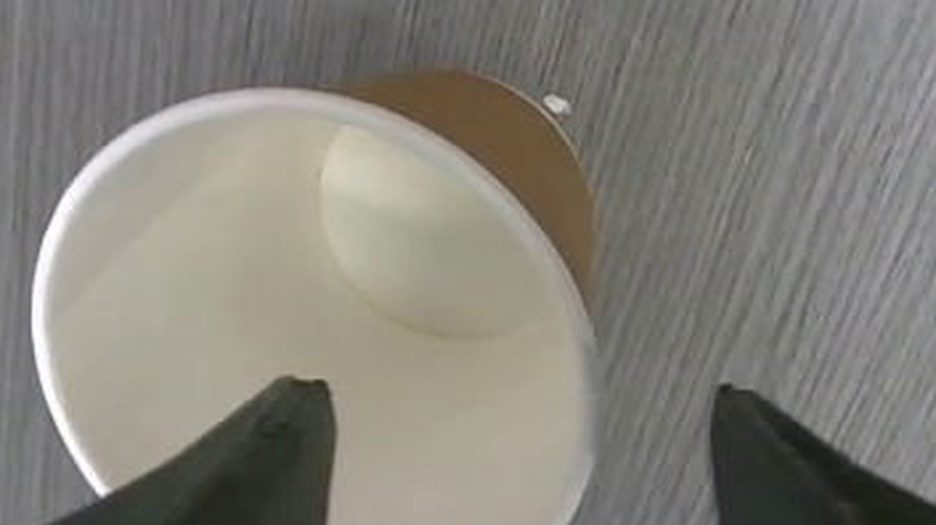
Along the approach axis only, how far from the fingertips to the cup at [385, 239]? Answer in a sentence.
The fingertips would come level with the cup at [385, 239] after a forward move of 8.2 centimetres.
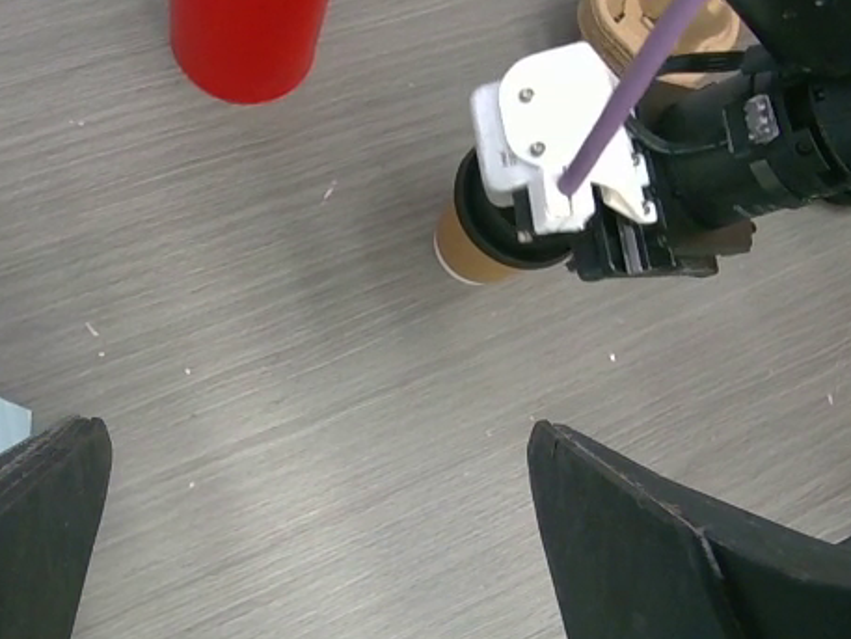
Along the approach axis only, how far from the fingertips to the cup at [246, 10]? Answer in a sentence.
The fingertips would come level with the cup at [246, 10] after a forward move of 33.6 centimetres.
